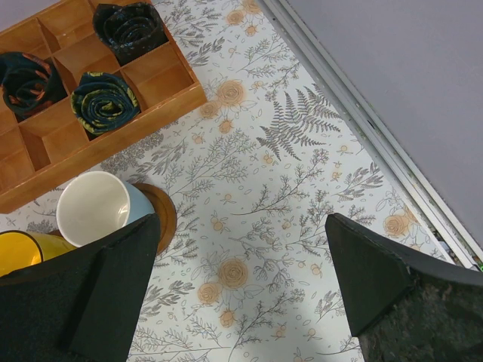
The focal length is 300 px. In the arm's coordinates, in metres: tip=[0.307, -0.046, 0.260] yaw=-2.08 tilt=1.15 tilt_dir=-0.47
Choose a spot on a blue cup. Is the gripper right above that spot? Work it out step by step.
Blue cup: pixel (94, 207)
Spot straight below the gripper: (263, 249)
Gap right in the image ≈ -0.203 m
Gap up in the image ≈ 0.046 m
Image right, in the arm's axes = (cos(yaw), sin(yaw)) = (cos(-2.08), sin(-2.08)) = (-0.487, -0.873)
Image up, in the arm's axes = (-sin(yaw), cos(yaw)) = (0.873, -0.487)
Move = gap right × image right + gap up × image up = -0.203 × (-0.487, -0.873) + 0.046 × (0.873, -0.487) = (0.139, 0.155) m
Target = tip + move = (0.307, -0.046) + (0.139, 0.155) = (0.446, 0.109) m
Distance to move = √(0.139² + 0.155²) = 0.208 m
Lined up (within 0.02 m)? 0.208 ≥ 0.02, so no
